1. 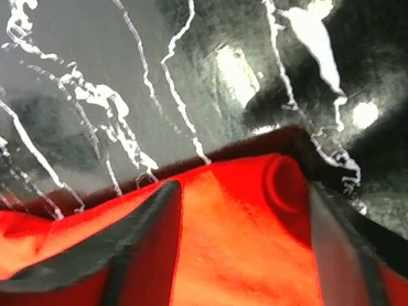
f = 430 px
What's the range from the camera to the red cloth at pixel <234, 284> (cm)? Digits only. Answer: 20.2
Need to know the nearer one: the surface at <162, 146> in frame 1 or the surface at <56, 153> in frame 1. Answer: surface at <162, 146> in frame 1
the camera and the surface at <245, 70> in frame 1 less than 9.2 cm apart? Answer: no
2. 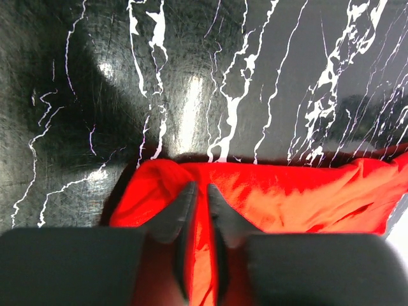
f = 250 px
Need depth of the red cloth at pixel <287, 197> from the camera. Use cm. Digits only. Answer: 21.8
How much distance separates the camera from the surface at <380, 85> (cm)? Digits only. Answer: 26.8
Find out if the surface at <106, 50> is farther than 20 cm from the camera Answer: no
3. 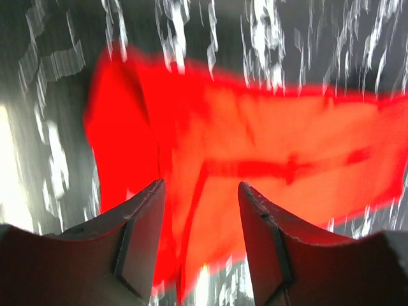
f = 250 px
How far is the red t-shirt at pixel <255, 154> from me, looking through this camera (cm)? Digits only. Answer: 30.9
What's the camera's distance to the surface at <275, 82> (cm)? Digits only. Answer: 30.3
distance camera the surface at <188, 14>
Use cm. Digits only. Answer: 23.1
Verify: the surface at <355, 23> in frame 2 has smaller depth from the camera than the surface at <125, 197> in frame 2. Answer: no
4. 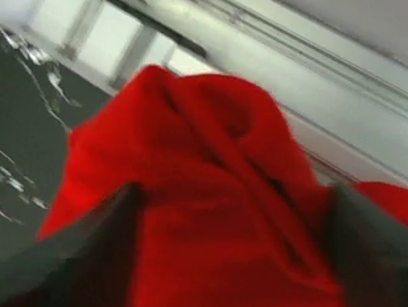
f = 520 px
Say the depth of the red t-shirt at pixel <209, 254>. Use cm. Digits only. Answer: 14.8
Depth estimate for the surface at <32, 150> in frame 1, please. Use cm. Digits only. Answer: 26.8
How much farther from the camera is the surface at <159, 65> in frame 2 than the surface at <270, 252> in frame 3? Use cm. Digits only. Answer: 4.8
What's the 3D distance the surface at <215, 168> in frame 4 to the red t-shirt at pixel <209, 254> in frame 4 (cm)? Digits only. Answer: 2.5
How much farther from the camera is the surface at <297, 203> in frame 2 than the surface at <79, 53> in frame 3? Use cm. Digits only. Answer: 3.5
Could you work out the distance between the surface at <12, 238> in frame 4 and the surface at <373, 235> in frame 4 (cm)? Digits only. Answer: 15.7
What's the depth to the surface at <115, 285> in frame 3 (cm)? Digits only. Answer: 7.1
